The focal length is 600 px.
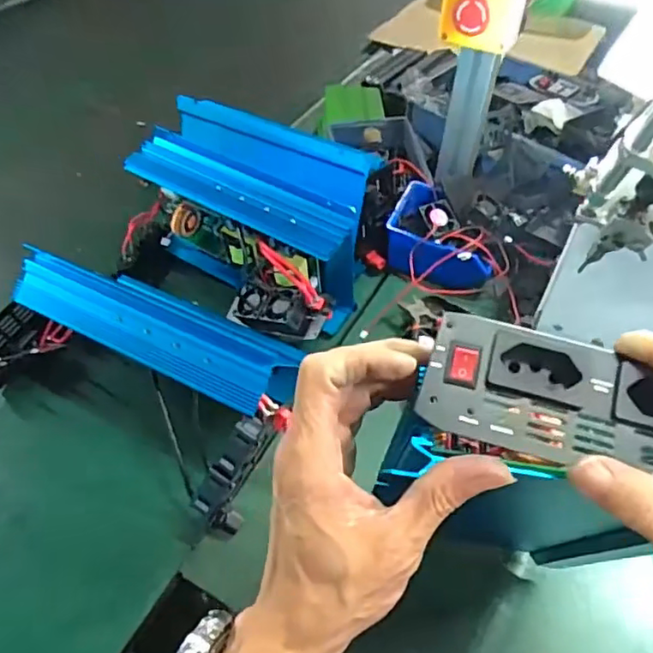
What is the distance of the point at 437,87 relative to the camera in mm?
906

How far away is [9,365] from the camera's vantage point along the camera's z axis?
23.98 inches

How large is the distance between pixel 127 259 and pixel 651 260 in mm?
545

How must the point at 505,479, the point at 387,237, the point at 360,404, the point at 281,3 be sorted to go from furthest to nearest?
the point at 281,3 → the point at 387,237 → the point at 360,404 → the point at 505,479

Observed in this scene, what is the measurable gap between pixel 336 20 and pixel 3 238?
1.314 meters

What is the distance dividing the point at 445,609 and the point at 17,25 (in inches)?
63.61

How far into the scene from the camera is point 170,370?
1.652 ft

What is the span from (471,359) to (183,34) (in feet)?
6.012

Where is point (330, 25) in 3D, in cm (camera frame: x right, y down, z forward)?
(1.3, -100.7, 200.5)

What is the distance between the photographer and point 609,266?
52.8 cm

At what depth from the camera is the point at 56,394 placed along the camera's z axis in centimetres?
61.5

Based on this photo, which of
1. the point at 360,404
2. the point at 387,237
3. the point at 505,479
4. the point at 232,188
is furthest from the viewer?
the point at 387,237

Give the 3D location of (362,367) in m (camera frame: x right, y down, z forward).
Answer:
(0.016, 0.018, 0.268)

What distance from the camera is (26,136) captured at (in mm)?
1380

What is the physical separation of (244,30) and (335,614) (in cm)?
197.3

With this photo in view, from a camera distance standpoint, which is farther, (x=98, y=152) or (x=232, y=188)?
(x=98, y=152)

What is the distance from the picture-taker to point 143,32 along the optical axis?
5.578 ft

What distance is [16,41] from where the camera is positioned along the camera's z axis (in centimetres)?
144.5

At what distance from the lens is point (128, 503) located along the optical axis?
1.767ft

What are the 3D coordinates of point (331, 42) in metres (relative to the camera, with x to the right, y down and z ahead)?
(0.016, -0.966, 2.041)

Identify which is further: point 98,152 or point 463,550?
point 98,152

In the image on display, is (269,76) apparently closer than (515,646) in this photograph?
No

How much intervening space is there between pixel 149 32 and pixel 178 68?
0.415 ft
